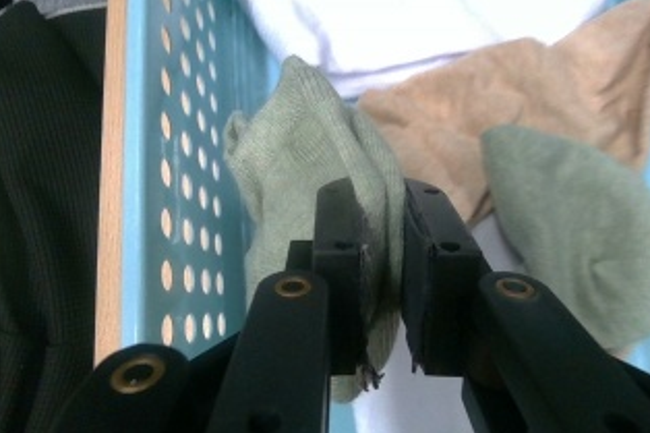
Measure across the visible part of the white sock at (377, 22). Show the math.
True size ≈ 15.0 cm
Edge pixels: (255, 22), (580, 22)
Apparent size = 580 - 255 = 325 px
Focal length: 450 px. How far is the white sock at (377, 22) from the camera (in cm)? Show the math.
Depth = focal length · true size / apparent size = 450 · 15.0 / 325 = 20.8 cm
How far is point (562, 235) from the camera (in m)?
0.16
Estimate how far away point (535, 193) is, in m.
0.15
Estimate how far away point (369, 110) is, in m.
0.19
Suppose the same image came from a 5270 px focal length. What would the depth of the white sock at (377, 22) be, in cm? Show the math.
Depth = focal length · true size / apparent size = 5270 · 15.0 / 325 = 243.2 cm
